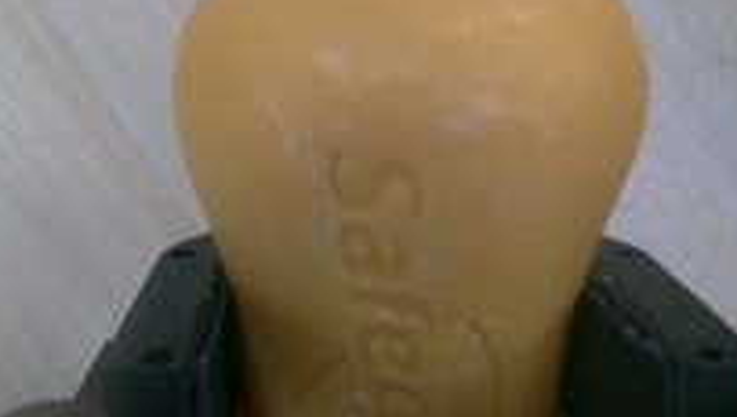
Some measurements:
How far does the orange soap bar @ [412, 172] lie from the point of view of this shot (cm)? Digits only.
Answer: 7.1
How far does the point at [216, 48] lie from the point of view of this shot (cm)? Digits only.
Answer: 7.3
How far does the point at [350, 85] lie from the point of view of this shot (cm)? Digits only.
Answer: 6.9
